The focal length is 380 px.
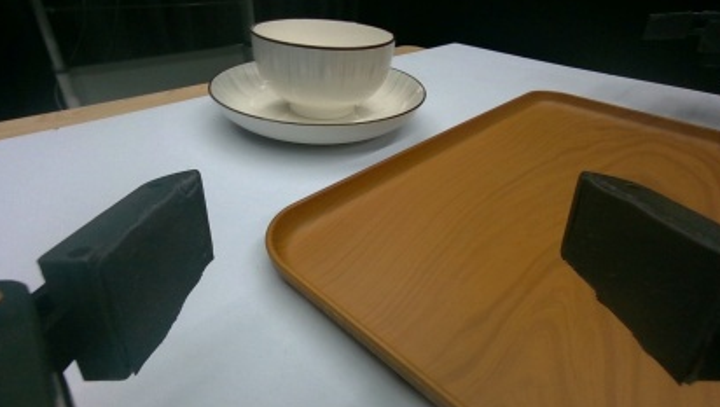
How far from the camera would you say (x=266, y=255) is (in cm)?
18.6

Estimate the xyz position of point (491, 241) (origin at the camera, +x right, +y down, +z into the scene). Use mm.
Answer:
(70, 20, 202)

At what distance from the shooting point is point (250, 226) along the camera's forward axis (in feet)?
0.673

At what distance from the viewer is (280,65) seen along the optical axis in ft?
0.894

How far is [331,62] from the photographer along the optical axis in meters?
0.263

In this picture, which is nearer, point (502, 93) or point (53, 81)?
point (502, 93)

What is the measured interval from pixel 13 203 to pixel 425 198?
0.233m

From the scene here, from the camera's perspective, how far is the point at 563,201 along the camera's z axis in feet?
0.790

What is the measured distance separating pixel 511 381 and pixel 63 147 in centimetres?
31.7

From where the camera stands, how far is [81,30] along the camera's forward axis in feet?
4.592

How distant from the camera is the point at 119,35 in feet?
4.889

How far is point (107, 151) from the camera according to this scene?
26.9 centimetres

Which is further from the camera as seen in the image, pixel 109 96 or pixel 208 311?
pixel 109 96

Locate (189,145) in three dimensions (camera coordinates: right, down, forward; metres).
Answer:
(-0.128, -0.043, 0.284)

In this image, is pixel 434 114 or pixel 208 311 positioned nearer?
pixel 208 311

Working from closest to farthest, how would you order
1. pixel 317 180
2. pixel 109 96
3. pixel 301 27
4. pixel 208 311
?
pixel 208 311
pixel 317 180
pixel 301 27
pixel 109 96

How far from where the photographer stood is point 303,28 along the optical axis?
0.347 m

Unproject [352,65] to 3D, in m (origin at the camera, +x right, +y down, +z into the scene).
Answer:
(-0.006, -0.098, 0.269)

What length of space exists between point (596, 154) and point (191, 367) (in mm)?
318

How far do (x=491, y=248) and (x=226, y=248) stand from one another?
5.33 inches

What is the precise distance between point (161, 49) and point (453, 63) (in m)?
1.490

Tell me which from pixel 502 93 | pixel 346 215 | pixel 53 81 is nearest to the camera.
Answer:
pixel 346 215

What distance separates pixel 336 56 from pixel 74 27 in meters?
1.616
